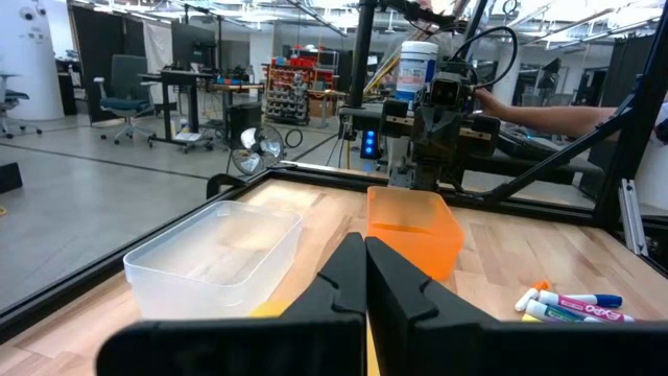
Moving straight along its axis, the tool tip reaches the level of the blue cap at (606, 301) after 0.23 m.
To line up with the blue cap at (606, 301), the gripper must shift right.
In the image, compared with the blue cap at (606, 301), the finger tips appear higher.
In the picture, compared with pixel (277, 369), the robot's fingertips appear higher.
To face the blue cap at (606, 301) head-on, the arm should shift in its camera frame down.
